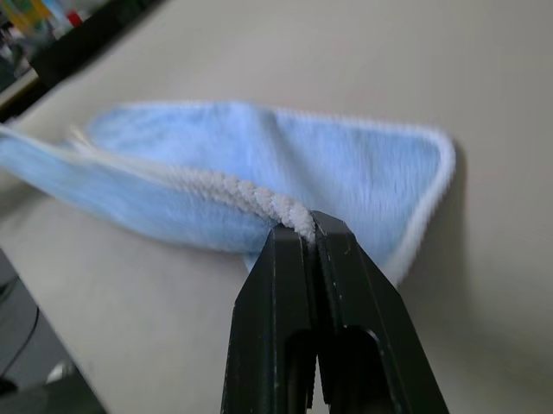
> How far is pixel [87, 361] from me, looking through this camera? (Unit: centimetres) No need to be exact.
Approx. 23 centimetres.
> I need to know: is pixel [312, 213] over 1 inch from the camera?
Yes.
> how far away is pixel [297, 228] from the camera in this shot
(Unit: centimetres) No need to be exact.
Approx. 8 centimetres.
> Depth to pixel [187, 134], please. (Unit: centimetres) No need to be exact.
Approx. 29 centimetres.
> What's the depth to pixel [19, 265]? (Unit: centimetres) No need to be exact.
Approx. 34 centimetres.
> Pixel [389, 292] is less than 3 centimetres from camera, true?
No.
